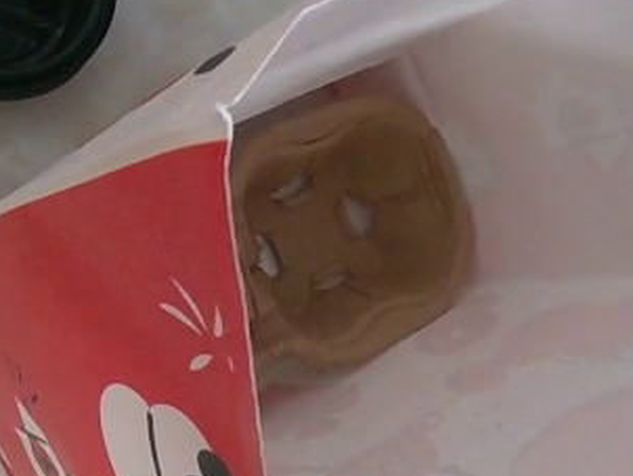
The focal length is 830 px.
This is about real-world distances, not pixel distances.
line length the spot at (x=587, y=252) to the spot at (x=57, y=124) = 21.4 cm
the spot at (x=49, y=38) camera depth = 32.0 cm
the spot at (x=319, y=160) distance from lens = 35.7 cm
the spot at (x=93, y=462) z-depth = 15.2 cm
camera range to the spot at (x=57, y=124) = 33.9 cm
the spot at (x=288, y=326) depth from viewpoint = 33.7 cm
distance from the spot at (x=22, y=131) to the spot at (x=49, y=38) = 3.9 cm
